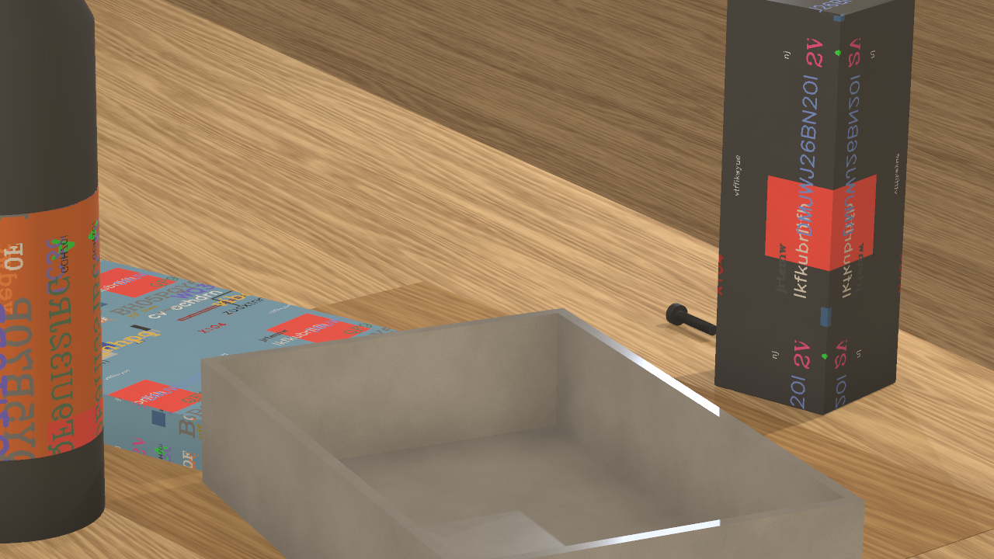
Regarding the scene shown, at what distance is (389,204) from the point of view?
212.9cm

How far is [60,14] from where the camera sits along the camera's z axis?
5.110ft

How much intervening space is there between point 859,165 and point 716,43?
10.633 ft

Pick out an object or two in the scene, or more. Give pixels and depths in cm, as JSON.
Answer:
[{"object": "bolt", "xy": [682, 316], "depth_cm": 191.2}]

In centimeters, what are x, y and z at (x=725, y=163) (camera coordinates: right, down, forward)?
(11.5, -5.8, 179.0)

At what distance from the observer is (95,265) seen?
5.275 feet

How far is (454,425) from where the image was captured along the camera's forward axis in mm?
1734

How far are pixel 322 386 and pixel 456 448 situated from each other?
0.254 feet

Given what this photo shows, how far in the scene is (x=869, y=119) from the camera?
1763mm

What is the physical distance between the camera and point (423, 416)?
1.724 m

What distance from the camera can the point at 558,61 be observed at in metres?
4.884

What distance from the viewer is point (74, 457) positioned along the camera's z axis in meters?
1.616

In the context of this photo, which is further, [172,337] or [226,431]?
[172,337]

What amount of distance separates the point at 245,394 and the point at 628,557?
241 millimetres

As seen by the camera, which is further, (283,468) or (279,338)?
(279,338)

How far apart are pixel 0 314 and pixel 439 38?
135.57 inches

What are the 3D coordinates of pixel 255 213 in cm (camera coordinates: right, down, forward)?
(-14.3, -3.9, 210.7)
